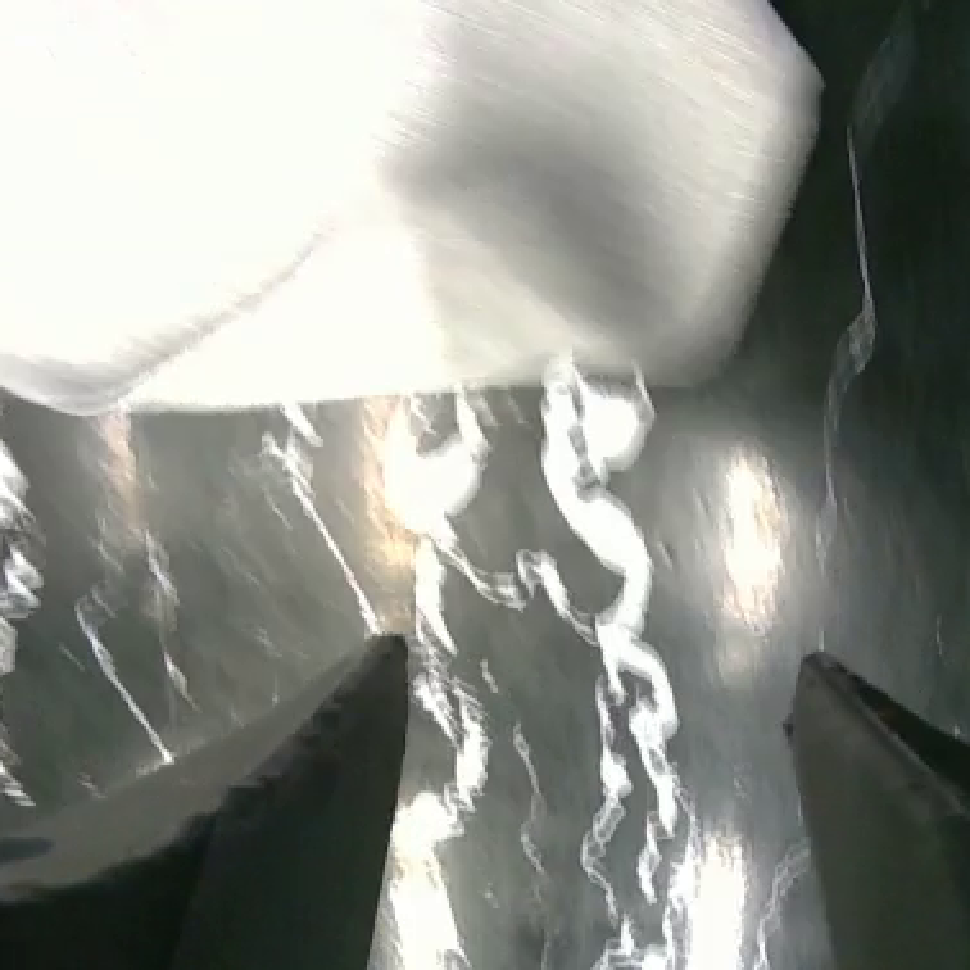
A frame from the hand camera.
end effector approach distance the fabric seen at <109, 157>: 13.1 centimetres.
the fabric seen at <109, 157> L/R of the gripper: Left.
